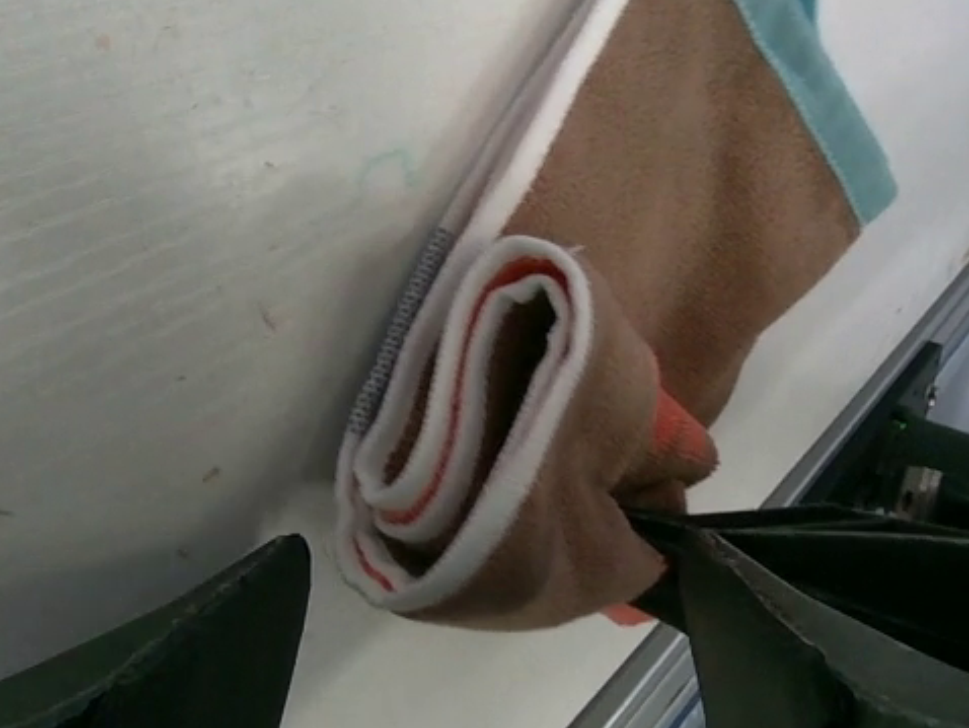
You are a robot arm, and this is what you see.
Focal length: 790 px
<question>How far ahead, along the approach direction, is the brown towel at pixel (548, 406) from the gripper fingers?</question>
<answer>0.9 centimeters</answer>
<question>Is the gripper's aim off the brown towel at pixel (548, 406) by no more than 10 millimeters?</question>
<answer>nope</answer>
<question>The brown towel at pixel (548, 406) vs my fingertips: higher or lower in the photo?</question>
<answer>higher</answer>
